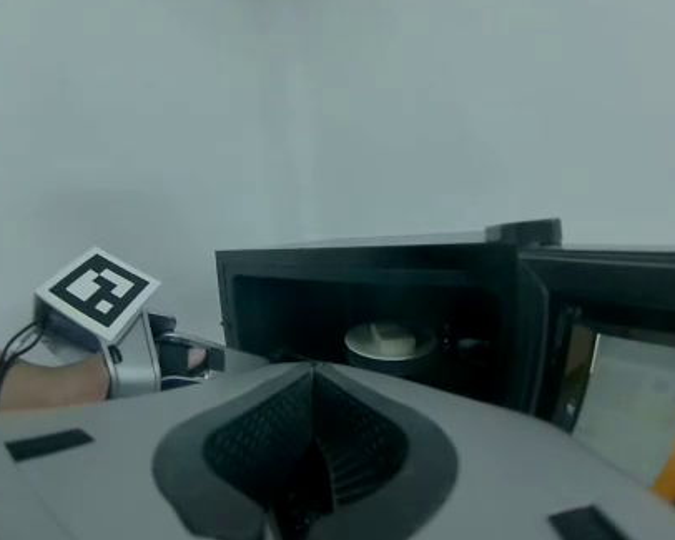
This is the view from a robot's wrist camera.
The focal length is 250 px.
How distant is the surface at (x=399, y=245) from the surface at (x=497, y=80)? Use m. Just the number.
0.634

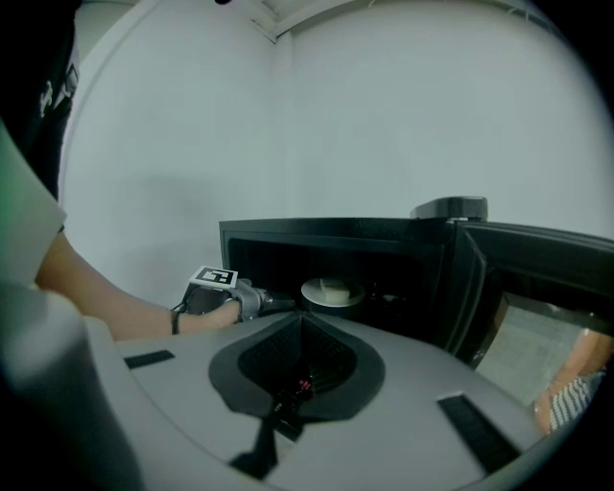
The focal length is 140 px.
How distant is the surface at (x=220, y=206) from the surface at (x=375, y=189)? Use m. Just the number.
0.660

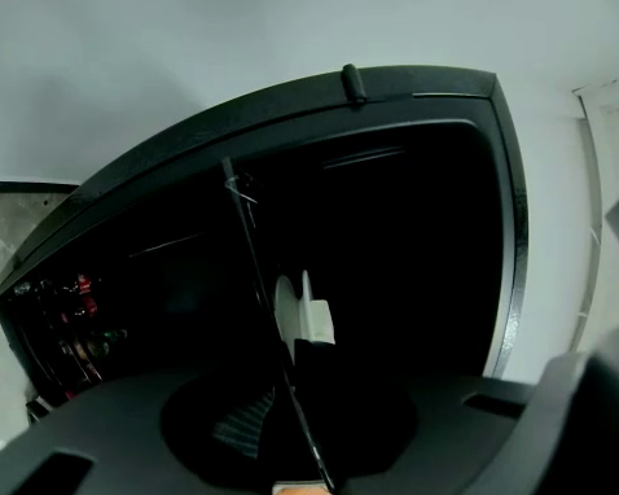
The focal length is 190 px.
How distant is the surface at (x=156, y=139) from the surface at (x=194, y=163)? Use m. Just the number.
0.030

